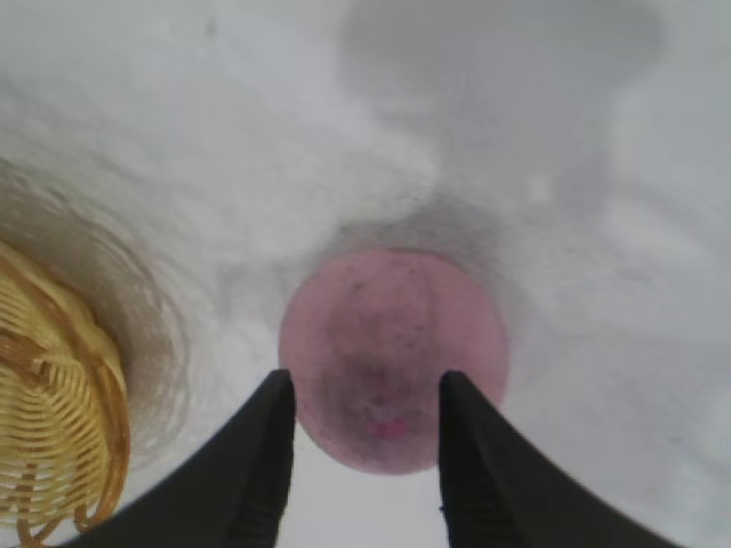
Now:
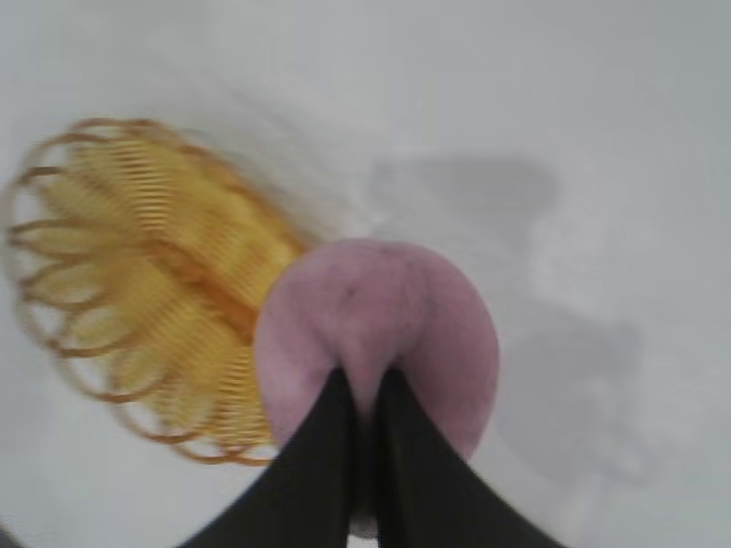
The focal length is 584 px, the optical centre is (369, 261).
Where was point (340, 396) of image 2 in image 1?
on the gripper
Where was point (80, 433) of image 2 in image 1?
out of view
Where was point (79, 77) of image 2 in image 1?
out of view
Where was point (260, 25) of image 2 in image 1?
out of view
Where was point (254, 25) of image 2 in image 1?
out of view
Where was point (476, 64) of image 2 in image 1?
out of view
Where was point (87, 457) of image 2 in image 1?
out of view
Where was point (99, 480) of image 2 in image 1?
out of view
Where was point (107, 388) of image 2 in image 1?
out of view
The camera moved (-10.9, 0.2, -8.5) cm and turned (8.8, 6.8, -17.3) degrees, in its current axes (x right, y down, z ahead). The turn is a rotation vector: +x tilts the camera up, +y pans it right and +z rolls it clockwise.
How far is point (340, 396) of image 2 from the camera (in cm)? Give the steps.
In image 1: it moves with the camera, so can't triangulate
Depth by eye ≈ 10.7 cm
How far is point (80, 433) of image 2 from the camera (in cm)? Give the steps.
In image 1: out of view, so can't triangulate
Depth by eye ≈ 30.9 cm
